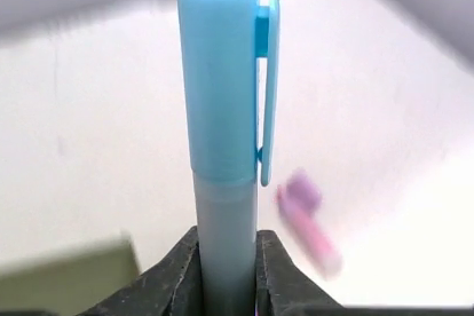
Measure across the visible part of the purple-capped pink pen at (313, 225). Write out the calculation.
Actual span ≈ 10.6 cm
Edges: (286, 182), (340, 269)
Apparent span = √((340 − 286)² + (269 − 182)²) = 102 px
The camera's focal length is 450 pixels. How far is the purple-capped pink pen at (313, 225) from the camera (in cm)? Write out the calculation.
Depth = focal length × actual span ÷ apparent span = 450 × 10.6 ÷ 102 = 46.8 cm
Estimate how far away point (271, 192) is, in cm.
47.5
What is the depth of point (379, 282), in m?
0.441
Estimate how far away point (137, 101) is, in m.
0.507
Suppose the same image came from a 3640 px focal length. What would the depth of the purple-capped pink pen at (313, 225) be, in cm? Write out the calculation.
Depth = focal length × actual span ÷ apparent span = 3640 × 10.6 ÷ 102 = 378.3 cm
